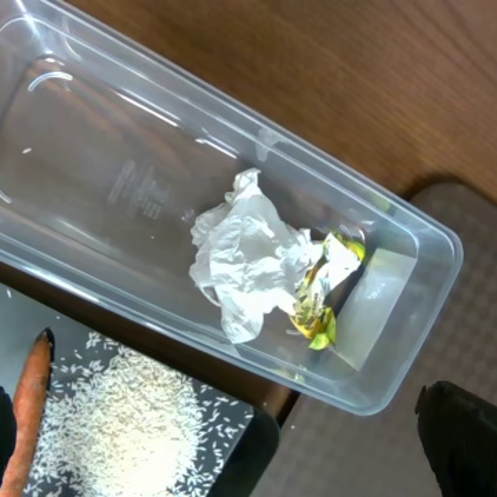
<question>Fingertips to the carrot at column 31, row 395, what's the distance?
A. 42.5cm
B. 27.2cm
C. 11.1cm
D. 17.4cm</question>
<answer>B</answer>
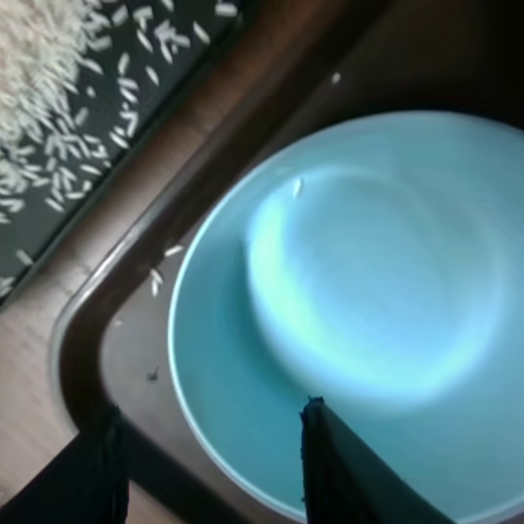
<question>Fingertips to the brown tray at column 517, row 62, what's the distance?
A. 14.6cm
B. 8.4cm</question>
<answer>A</answer>
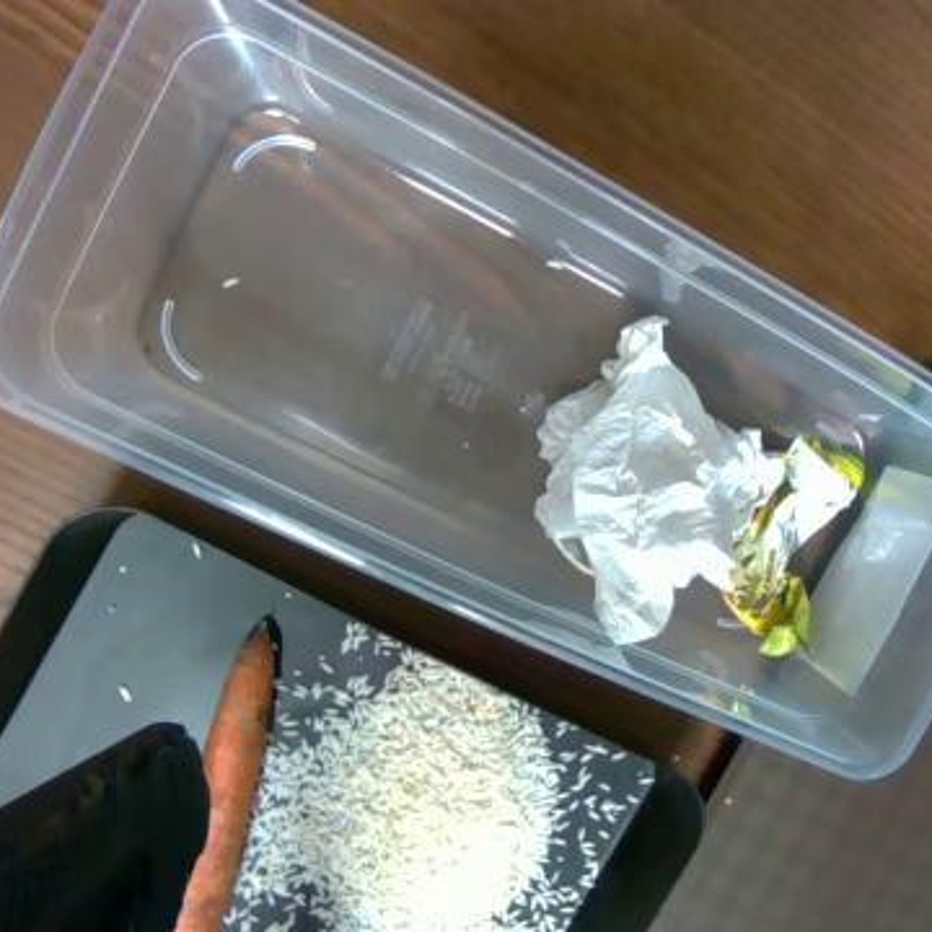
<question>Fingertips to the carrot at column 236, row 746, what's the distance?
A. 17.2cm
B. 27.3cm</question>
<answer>B</answer>
